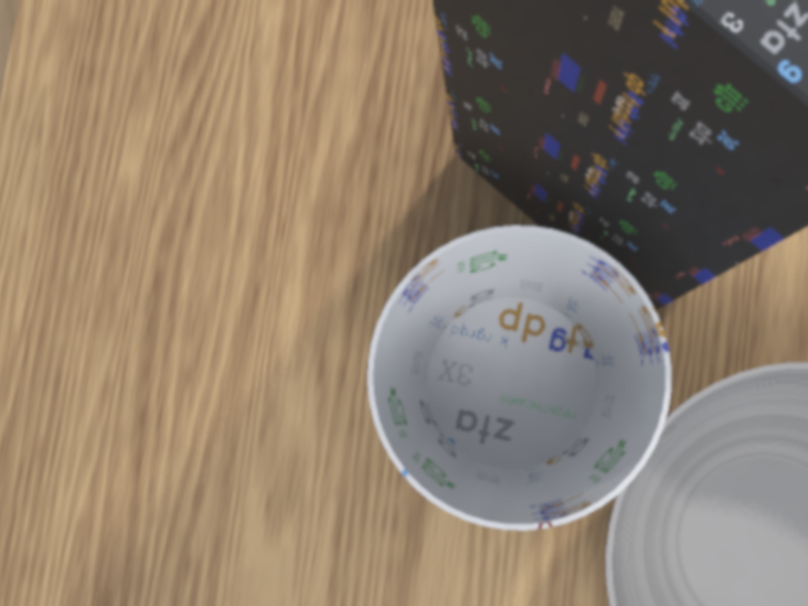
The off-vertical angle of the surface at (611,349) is 7 degrees.
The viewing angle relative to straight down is 8 degrees.
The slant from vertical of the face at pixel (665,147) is 0 degrees.
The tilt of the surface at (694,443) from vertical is 43 degrees.
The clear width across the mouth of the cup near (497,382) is 81 mm.
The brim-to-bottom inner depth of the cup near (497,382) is 93 mm.
